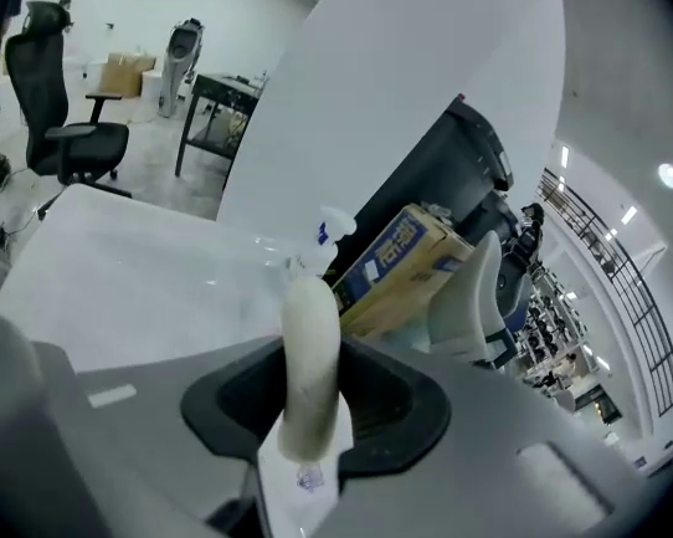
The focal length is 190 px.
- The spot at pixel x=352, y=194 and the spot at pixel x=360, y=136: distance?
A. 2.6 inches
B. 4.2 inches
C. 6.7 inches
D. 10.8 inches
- B.
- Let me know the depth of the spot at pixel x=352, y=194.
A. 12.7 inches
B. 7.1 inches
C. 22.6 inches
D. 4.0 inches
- A.
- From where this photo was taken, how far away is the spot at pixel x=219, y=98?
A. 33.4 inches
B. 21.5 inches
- A.
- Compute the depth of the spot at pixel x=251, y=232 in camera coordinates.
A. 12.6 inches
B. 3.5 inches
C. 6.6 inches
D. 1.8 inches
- A.
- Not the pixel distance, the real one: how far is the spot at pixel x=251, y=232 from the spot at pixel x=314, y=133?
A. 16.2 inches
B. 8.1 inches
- B.
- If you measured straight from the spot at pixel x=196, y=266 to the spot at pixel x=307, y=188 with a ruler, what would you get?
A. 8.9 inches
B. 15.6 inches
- A.
